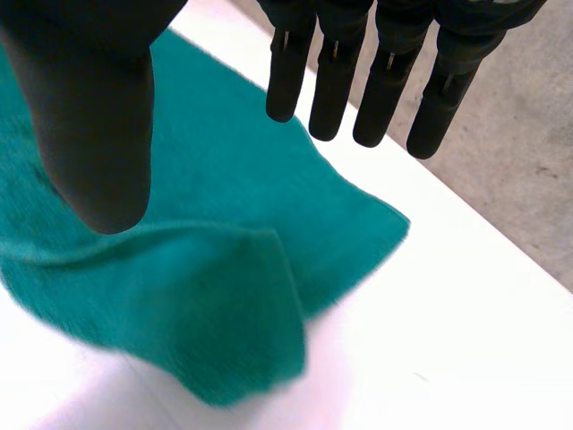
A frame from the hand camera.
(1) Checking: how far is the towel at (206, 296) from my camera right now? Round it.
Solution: 23 centimetres
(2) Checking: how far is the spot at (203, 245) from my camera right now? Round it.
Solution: 25 centimetres
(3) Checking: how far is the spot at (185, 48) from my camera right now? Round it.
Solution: 45 centimetres
